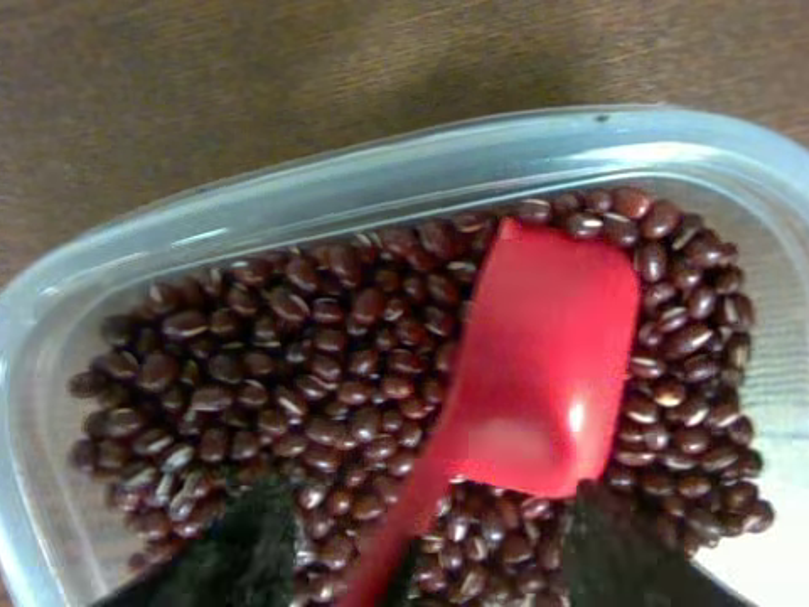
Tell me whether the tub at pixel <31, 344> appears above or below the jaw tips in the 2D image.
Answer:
above
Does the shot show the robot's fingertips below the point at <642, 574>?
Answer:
no
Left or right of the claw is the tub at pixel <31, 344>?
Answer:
left
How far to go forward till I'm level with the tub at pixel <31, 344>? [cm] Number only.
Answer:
1.2
